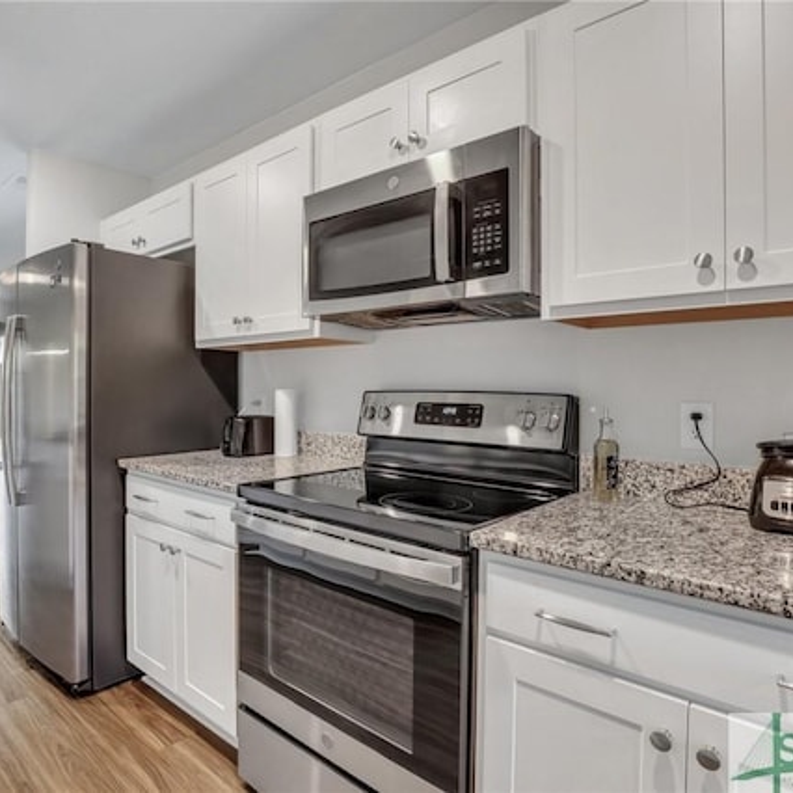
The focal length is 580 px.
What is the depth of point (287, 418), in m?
2.482
